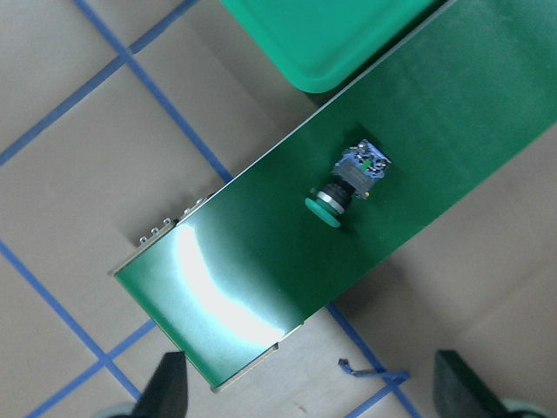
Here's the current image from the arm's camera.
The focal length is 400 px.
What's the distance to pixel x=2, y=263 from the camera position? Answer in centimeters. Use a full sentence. The distance from the camera to pixel x=2, y=263 is 43.8 cm.
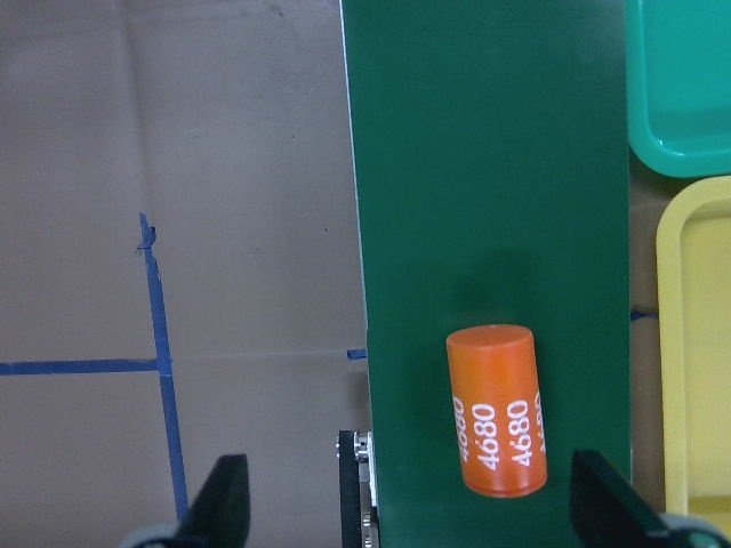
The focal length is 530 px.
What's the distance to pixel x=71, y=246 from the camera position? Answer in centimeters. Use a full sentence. The distance from the camera to pixel x=71, y=246 is 38.9 cm.
